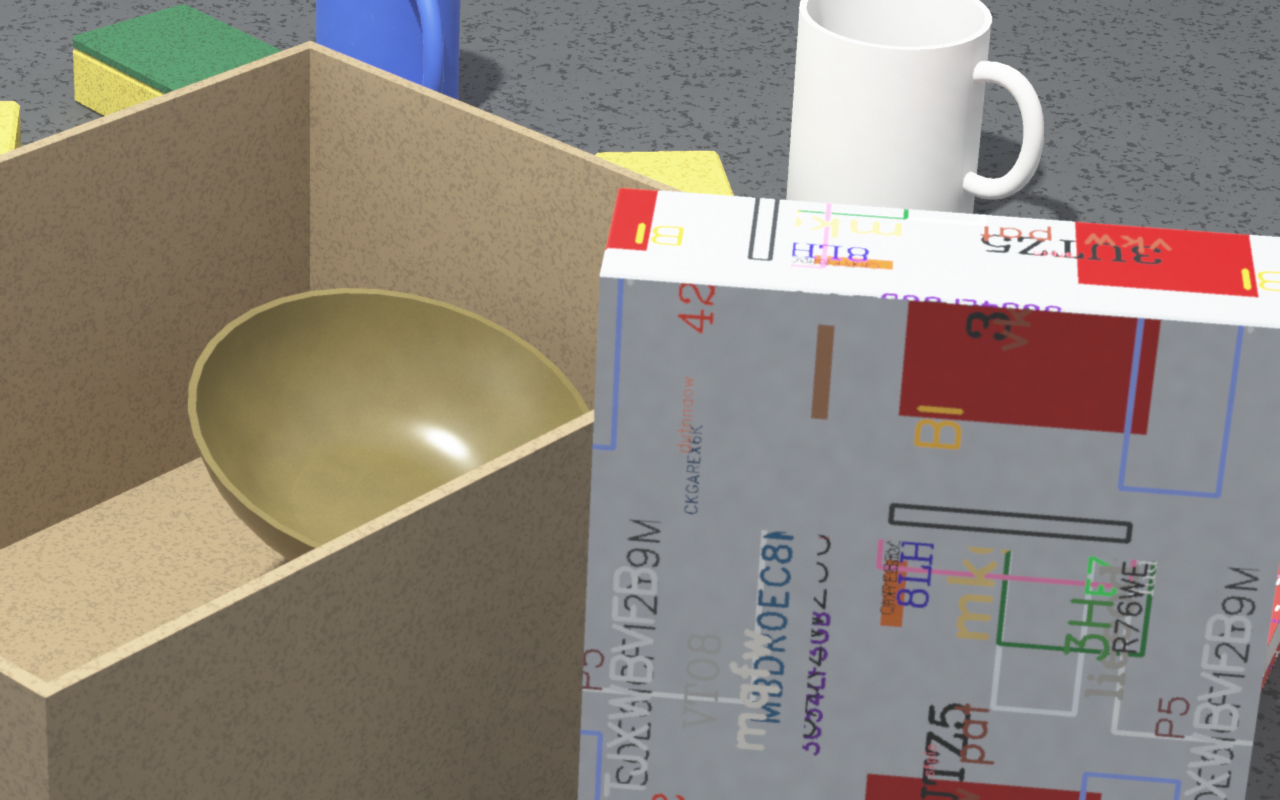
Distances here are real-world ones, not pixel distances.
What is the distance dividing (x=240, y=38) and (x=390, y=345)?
0.464 m

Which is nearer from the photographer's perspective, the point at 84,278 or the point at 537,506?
the point at 537,506

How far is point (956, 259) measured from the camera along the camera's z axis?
102.8cm

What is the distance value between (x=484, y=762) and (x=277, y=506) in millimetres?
176

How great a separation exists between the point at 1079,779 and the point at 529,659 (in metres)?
0.226

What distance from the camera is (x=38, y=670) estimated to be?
4.464 ft

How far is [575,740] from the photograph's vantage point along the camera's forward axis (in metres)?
1.262

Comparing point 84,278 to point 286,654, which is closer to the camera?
point 286,654

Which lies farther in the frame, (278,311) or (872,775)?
(278,311)

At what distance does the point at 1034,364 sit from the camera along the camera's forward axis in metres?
1.012

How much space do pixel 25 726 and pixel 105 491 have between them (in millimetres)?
425

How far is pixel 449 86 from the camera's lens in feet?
5.922

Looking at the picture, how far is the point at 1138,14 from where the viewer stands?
2.005 meters

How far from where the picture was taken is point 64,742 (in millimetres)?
1055

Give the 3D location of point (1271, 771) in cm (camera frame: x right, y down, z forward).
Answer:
(23.5, 13.9, 134.2)

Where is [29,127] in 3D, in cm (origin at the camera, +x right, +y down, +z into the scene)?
(-30.6, -13.7, 180.6)

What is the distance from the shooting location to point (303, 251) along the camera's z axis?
1516mm

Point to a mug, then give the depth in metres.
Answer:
(900, 106), 1.695 metres
